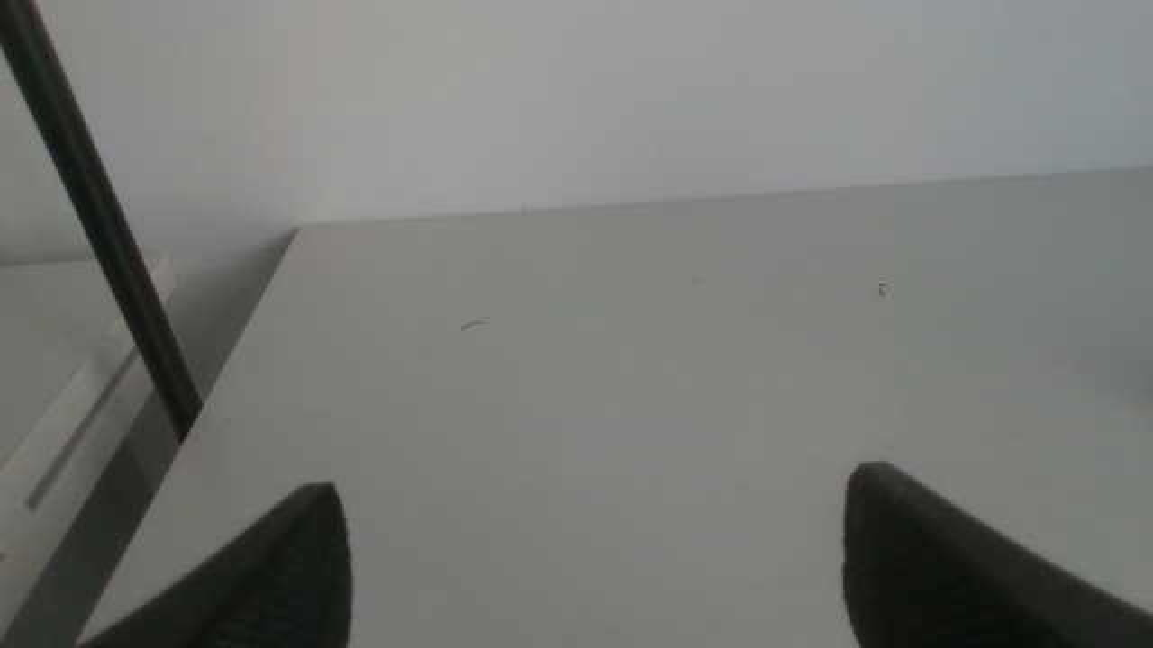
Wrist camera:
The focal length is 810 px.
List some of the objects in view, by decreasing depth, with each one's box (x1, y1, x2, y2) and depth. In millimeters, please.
white drawer unit: [0, 261, 151, 634], 496 mm
black metal pole: [0, 0, 202, 441], 342 mm

